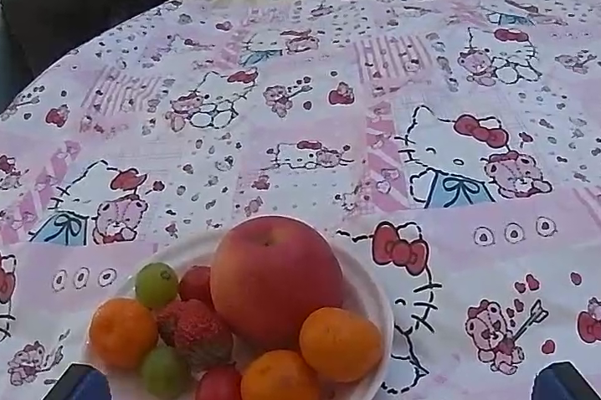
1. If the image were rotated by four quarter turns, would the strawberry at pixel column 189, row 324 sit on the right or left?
Left
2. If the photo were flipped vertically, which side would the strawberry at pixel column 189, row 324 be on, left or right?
Left
